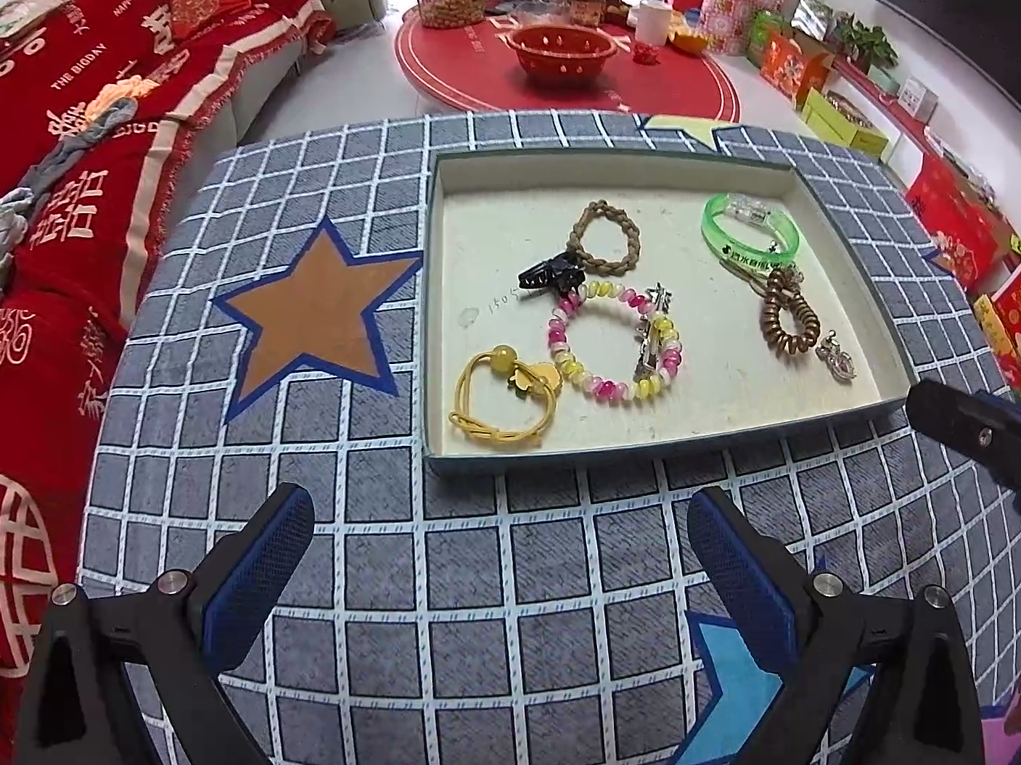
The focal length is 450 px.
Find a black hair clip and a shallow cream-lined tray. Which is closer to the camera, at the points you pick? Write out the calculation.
Black hair clip: pixel (552, 278), depth ≈ 24.6 cm
Shallow cream-lined tray: pixel (638, 449), depth ≈ 17.9 cm
Comparison: 17.9 < 24.6
Closer to the camera: shallow cream-lined tray
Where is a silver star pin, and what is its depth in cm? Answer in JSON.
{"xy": [652, 335], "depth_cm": 22.8}
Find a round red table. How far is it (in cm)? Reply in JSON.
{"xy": [464, 66], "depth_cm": 68.2}
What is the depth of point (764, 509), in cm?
19.0
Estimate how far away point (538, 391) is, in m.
0.22
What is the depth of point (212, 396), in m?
0.23
